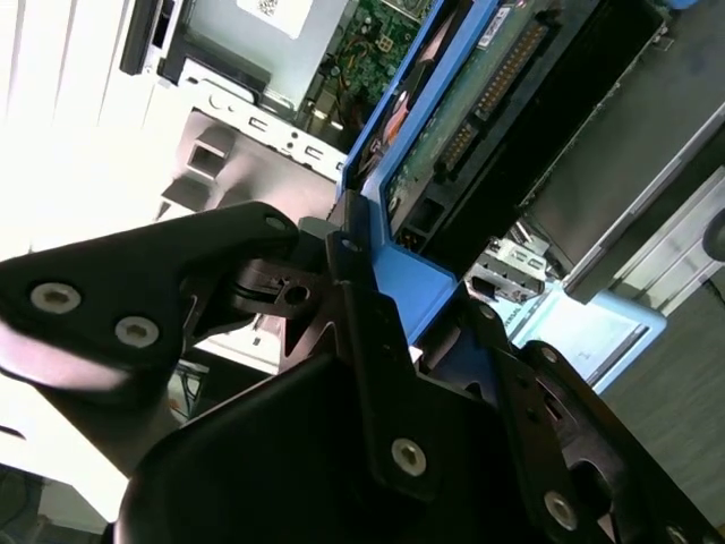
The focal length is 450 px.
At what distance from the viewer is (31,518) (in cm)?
190.3

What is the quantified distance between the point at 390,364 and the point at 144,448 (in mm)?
41

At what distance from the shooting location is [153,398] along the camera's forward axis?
0.068 m

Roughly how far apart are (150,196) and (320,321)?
0.446 meters

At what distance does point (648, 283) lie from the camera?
1.808 feet

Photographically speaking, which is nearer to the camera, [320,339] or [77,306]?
[77,306]

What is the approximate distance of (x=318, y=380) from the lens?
79 mm

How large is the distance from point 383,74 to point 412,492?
15.72 inches

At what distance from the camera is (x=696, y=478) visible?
2.186 metres

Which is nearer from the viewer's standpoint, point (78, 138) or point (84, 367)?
point (84, 367)

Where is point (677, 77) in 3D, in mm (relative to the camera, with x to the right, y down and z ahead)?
(250, -151, 350)

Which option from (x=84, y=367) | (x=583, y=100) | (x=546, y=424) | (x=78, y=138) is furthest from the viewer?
(x=78, y=138)

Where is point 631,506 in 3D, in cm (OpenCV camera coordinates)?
(5.2, 4.6, 8.5)

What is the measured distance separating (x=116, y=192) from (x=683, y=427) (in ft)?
7.918

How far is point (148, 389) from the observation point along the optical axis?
0.216 ft

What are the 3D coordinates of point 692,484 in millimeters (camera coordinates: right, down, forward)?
(1649, 1071, 2209)

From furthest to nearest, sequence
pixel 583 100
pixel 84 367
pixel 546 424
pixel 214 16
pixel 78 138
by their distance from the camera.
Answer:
pixel 78 138
pixel 214 16
pixel 583 100
pixel 546 424
pixel 84 367

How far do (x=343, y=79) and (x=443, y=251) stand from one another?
318 millimetres

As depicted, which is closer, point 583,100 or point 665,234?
point 583,100

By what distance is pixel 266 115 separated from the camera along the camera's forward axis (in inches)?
10.61

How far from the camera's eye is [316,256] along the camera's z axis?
11.5 centimetres

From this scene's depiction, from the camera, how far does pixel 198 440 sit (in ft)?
0.199

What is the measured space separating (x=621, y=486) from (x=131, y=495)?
0.090 metres
